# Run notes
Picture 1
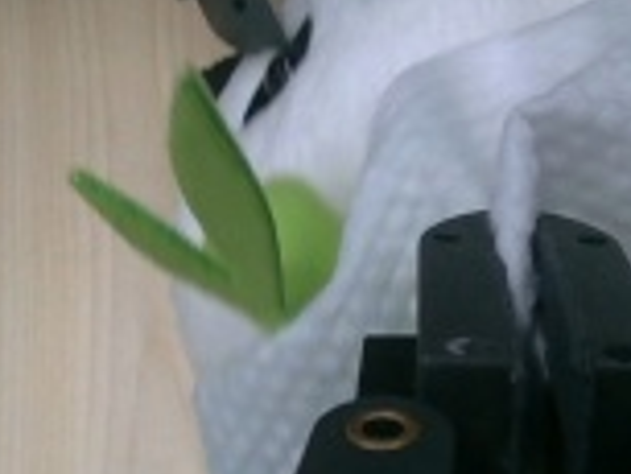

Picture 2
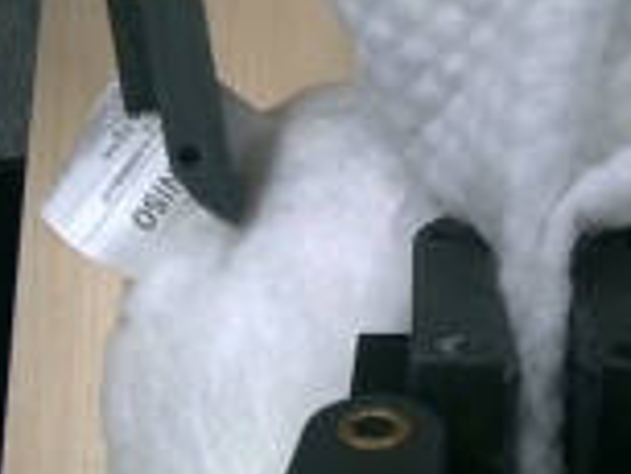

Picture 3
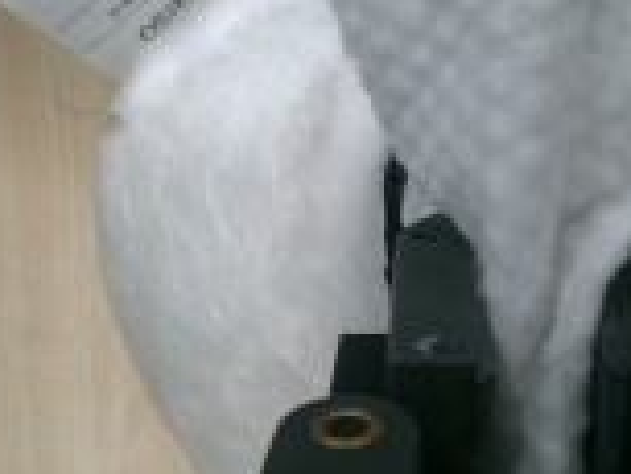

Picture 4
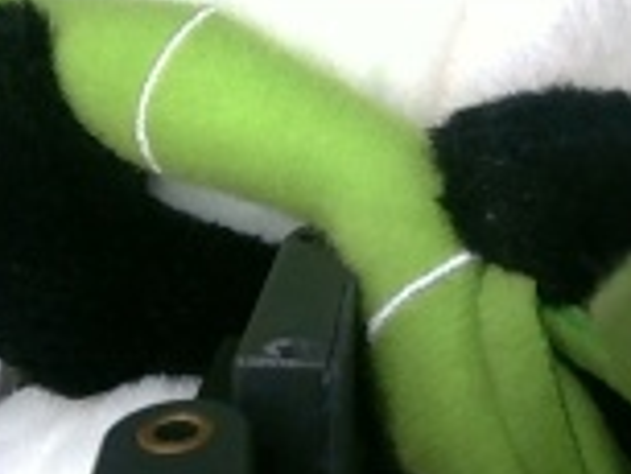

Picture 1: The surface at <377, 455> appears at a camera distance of 7 cm.
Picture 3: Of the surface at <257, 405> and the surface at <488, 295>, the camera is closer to the surface at <488, 295>.
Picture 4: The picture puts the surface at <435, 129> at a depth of 9 cm.
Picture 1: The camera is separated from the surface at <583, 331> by 8 cm.
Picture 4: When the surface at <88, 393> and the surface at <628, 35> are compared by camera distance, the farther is the surface at <88, 393>.
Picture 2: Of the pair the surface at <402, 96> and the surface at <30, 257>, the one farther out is the surface at <30, 257>.
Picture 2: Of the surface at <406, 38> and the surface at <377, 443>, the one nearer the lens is the surface at <377, 443>.
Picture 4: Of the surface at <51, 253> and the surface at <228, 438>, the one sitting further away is the surface at <51, 253>.
